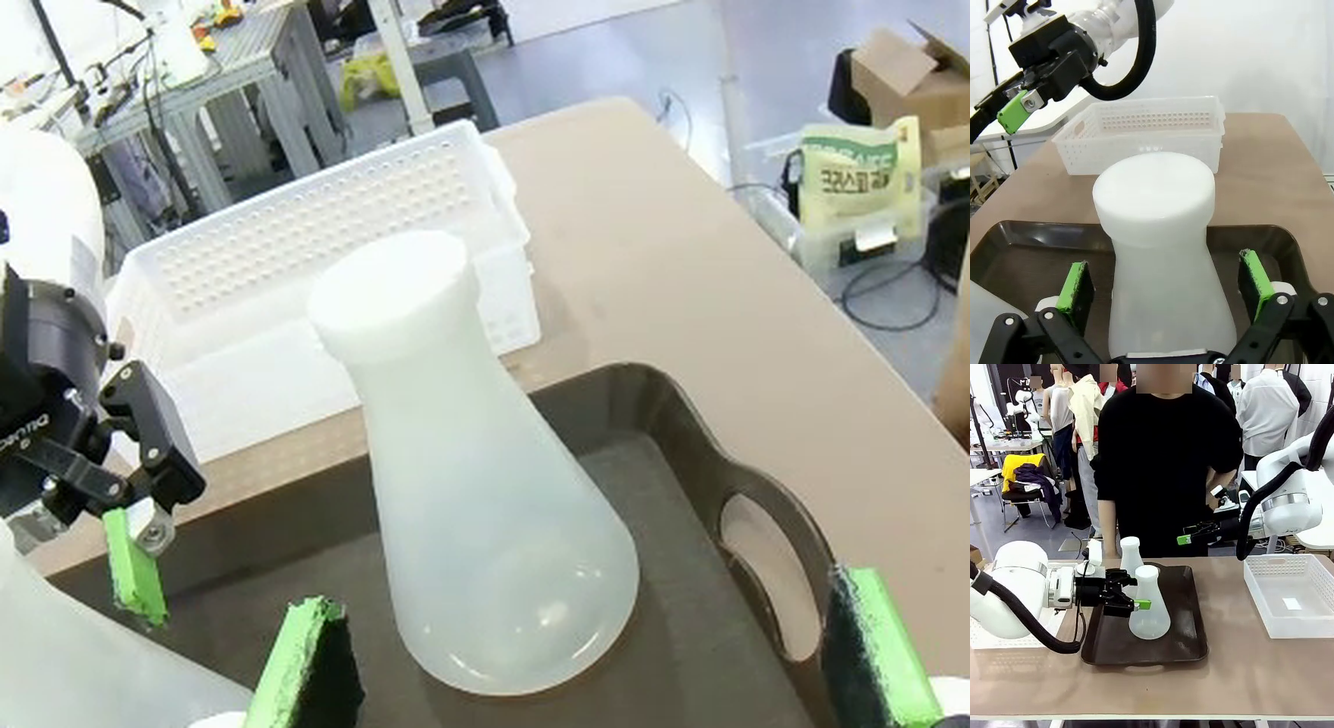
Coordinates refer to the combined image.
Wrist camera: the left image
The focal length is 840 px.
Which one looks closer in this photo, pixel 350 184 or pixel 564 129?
pixel 350 184

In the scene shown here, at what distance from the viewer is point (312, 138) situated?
2503 mm

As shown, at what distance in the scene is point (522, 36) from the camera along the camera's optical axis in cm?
405.1

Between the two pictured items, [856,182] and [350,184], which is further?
[856,182]

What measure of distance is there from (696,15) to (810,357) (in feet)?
12.419

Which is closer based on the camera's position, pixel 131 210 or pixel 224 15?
pixel 131 210

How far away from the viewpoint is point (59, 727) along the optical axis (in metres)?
0.225

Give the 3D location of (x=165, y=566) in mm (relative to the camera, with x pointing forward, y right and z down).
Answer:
(417, -171, 104)

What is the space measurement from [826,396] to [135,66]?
2.384m

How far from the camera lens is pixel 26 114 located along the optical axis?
214.1cm

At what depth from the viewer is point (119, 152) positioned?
223.0 centimetres

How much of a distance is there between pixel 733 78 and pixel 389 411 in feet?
6.188

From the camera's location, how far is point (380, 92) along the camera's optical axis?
12.558 ft

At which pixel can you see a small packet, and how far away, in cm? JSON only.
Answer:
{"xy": [864, 186], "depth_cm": 171.7}

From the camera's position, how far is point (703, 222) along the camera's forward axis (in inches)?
21.90

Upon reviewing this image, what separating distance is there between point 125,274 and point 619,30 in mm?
3655

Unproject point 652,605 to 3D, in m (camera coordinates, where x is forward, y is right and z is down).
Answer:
(0.328, 0.067, 0.098)

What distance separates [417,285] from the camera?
0.227 m
